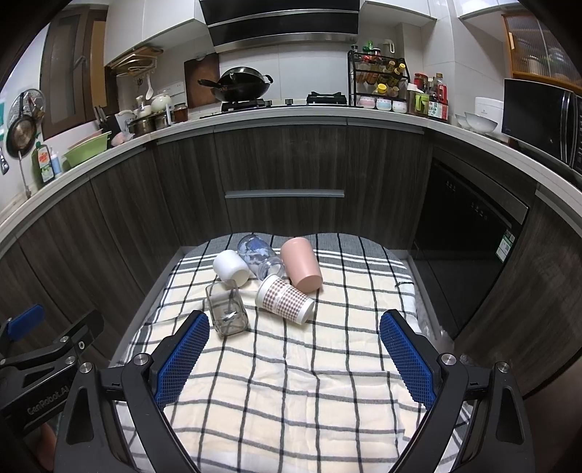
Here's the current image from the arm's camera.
distance from the spice rack at (378, 83) to the cloth at (291, 382) is roughly 1.497 metres
distance from the spot at pixel (237, 71) to the spot at pixel (225, 66) is roughly 0.491 metres
distance from the spot at pixel (399, 310) to the spot at pixel (381, 215) is roughly 0.758 metres
distance from the spot at pixel (360, 179) to the spot at pixel (289, 428) is roughly 0.985 metres
The range from the camera to the spot at pixel (237, 71) is 0.826 metres.
The spice rack at (378, 83) has a depth from the camera of 1.013 metres.
Along the camera's viewing axis, the cloth at (291, 382) is 0.312 metres out.
